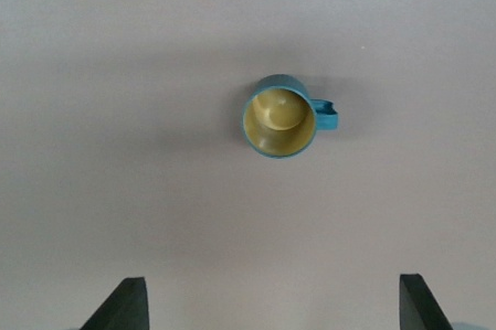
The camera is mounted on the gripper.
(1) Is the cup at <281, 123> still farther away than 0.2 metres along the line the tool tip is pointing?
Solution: yep
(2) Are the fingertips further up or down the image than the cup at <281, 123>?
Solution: down
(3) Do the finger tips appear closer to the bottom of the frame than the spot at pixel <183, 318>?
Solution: nope
